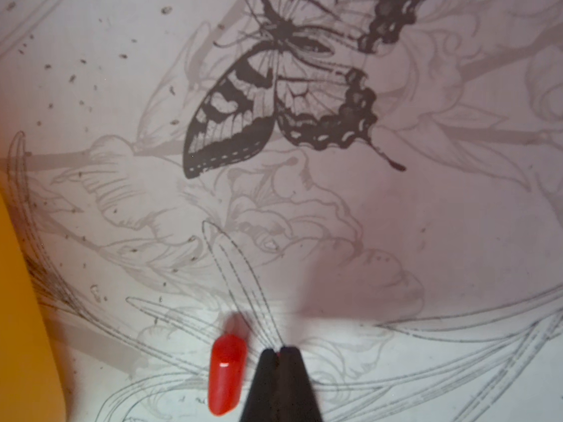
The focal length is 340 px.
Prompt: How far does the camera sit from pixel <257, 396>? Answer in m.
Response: Maybe 0.079 m.

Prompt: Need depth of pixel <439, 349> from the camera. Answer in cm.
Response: 10.9 cm or so.

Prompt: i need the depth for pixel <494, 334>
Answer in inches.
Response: Looks like 4.1 in.

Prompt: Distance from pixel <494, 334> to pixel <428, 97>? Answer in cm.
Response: ~6.9 cm

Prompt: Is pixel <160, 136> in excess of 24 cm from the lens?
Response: no

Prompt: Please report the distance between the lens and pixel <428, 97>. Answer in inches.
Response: It's 3.5 in away.

